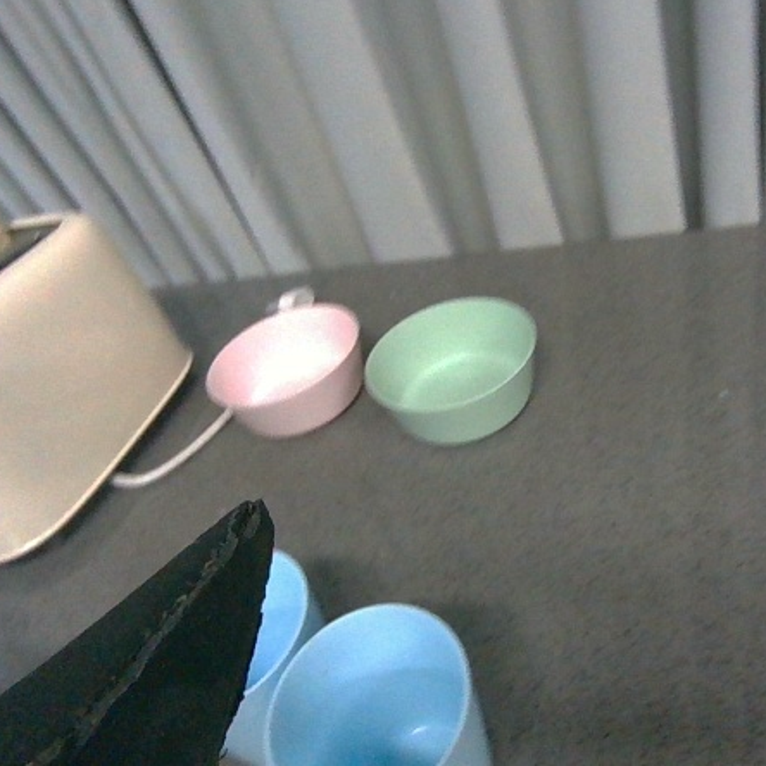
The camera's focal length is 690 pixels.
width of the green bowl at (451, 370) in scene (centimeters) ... 11
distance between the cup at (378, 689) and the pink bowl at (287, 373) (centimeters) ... 31
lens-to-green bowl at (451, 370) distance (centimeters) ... 51
